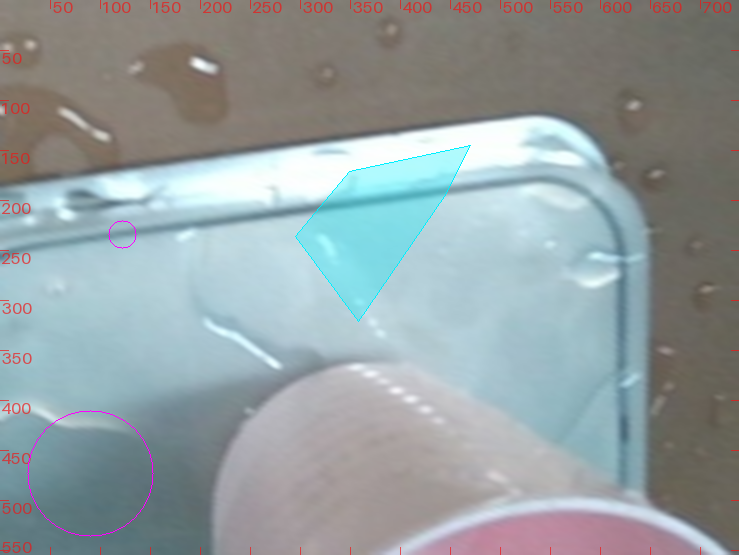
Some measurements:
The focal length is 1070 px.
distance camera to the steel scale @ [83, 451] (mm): 200
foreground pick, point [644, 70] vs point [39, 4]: point [39, 4]
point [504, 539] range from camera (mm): 210
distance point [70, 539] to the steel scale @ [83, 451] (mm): 19
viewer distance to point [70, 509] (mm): 203
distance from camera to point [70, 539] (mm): 204
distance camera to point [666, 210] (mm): 263
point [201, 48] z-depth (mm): 223
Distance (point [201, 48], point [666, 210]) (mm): 118
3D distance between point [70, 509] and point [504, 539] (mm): 85
